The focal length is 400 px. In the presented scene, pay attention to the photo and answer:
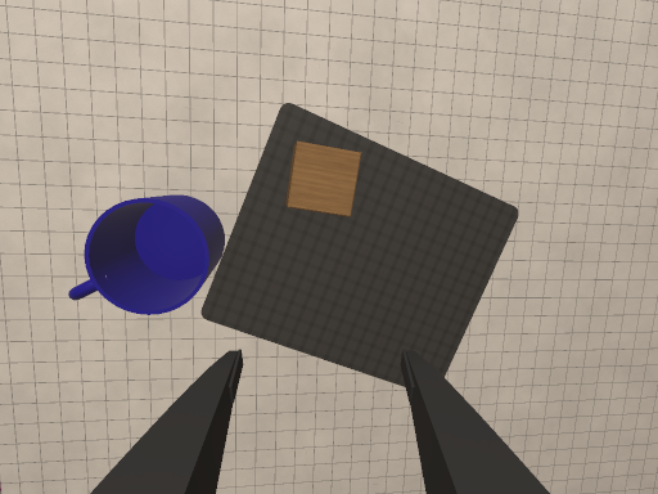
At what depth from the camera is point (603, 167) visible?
1.384ft

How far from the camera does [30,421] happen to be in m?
0.380

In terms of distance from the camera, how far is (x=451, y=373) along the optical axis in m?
0.435

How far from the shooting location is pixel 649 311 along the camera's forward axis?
45.8 cm

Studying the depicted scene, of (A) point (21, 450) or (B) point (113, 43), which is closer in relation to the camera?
(B) point (113, 43)

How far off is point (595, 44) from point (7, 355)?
25.35 inches

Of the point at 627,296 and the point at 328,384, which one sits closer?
the point at 328,384

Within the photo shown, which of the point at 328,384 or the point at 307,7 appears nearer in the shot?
the point at 307,7

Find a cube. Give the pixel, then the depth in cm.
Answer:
(323, 179), 32.9 cm

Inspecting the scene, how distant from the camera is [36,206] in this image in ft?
1.154

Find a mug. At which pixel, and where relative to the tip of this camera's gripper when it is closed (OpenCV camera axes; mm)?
(152, 252), offset (-161, -36, 218)

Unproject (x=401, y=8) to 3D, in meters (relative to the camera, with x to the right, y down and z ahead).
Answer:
(0.067, -0.221, 0.369)

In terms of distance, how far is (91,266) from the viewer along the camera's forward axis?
0.276 m

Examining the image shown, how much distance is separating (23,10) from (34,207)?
0.162 m

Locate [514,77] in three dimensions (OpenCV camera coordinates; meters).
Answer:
(0.184, -0.168, 0.394)

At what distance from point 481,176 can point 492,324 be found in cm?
16.0

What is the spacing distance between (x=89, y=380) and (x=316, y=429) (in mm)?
231

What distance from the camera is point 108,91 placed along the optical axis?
0.346m

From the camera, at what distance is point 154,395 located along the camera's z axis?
0.393 meters
